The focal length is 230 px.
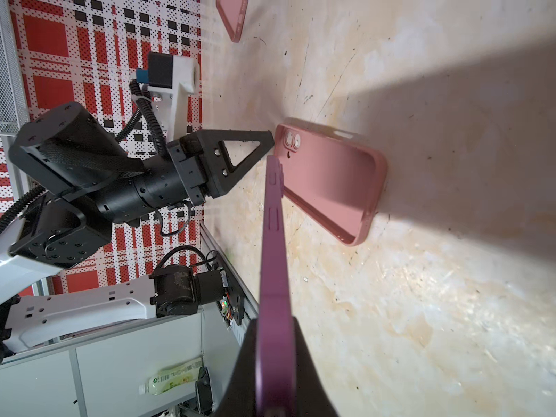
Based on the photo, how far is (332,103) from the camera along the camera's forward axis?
20.5 centimetres

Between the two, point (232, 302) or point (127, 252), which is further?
point (127, 252)

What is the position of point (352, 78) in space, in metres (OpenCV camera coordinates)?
(0.059, -0.097, 0.184)

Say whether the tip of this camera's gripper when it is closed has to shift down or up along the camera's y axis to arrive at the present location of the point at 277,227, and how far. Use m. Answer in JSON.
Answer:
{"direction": "up", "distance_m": 0.042}

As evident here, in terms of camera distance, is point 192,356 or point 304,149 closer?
point 304,149

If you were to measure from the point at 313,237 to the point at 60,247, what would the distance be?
0.27 m

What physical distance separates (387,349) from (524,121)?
0.15 metres

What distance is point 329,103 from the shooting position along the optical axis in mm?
209

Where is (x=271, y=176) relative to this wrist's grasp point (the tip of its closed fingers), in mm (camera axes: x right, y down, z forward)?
(-1, -65, 33)

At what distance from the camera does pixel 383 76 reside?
0.529ft

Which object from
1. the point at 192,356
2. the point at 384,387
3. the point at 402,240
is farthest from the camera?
the point at 192,356

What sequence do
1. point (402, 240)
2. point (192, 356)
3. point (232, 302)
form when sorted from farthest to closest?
1. point (192, 356)
2. point (232, 302)
3. point (402, 240)

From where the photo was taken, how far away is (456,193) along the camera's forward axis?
12.9 centimetres

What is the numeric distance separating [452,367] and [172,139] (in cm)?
28.2

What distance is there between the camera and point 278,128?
28.4 centimetres

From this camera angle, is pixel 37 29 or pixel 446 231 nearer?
pixel 446 231

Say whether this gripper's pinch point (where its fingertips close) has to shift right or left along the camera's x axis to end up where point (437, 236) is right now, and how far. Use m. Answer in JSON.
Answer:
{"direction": "right", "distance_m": 0.097}

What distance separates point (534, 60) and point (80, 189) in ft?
1.08

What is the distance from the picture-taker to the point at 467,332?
0.428 ft

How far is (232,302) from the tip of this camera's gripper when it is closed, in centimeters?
41.4

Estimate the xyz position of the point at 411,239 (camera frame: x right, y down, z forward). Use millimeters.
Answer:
(86, 19, 154)

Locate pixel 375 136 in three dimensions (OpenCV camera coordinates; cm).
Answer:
(7.1, -4.9, 17.1)

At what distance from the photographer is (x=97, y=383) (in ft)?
2.53

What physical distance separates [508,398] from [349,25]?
0.781ft

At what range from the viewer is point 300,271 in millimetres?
270

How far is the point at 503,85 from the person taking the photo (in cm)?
10.9

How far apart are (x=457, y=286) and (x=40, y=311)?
53.2 cm
